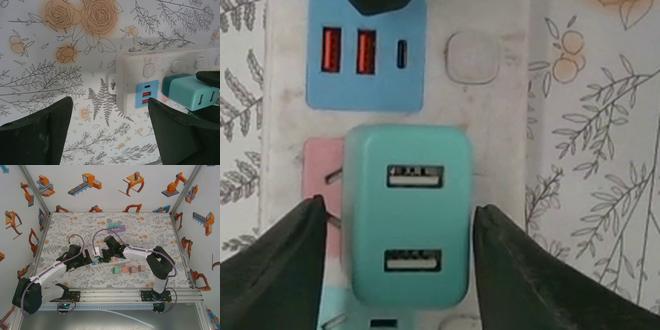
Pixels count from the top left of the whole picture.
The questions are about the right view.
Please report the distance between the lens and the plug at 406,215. 12.9 centimeters.
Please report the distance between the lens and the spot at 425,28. 17.4 centimeters.
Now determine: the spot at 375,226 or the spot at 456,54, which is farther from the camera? The spot at 456,54.
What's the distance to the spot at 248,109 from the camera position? 19.3 centimeters.
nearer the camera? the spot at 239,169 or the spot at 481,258 The spot at 481,258.
